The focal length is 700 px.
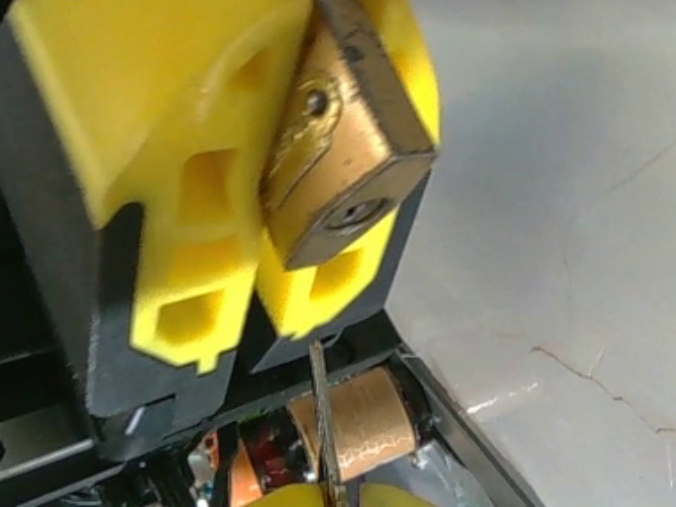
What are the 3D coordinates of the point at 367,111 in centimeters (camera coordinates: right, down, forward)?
(0.3, -1.6, 8.1)

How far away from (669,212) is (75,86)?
97 mm

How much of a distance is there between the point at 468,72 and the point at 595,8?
0.053 meters

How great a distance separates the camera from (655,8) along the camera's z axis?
0.354 ft

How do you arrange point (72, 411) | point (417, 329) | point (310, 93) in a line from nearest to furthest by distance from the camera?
point (310, 93) → point (72, 411) → point (417, 329)

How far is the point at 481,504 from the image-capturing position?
0.857 feet

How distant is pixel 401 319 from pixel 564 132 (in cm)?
18.0

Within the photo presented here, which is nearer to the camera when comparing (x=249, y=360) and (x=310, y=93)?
(x=310, y=93)

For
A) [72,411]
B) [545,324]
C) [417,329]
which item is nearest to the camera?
[72,411]

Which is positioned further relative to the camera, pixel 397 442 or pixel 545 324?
pixel 397 442

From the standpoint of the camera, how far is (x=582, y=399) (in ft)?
0.571

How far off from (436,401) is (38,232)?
22.3cm

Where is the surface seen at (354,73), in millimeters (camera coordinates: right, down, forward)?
(2, -21, 82)

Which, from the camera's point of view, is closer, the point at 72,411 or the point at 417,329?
the point at 72,411

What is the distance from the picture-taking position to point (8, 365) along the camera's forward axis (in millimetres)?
126

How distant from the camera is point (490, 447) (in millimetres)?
255

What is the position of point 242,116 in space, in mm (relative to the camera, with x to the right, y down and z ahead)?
(-12, -17, 86)

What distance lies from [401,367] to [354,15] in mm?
250

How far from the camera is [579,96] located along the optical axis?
13.4 centimetres

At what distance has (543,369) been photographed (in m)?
0.190

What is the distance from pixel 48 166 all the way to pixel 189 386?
0.140 feet

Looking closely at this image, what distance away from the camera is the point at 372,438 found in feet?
1.035

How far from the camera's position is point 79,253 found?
0.090 meters
